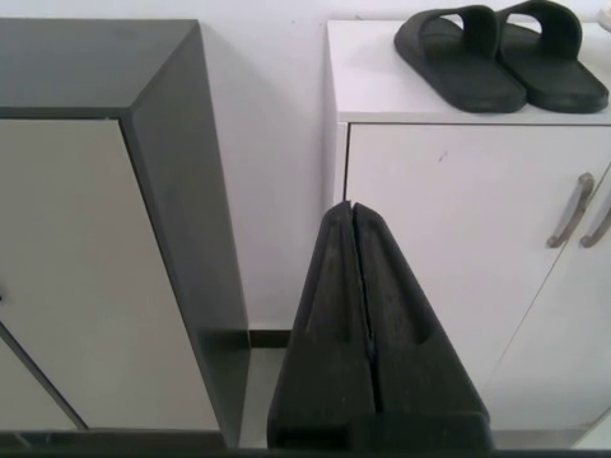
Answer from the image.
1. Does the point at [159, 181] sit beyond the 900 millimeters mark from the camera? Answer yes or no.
no
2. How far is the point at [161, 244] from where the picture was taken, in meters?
About 0.490 meters.
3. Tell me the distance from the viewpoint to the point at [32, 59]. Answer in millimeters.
Looks like 480 millimeters.
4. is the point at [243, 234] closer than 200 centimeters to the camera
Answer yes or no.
yes
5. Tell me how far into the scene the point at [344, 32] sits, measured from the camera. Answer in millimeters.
Roughly 589 millimeters from the viewpoint.
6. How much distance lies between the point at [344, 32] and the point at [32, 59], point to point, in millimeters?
391 millimeters
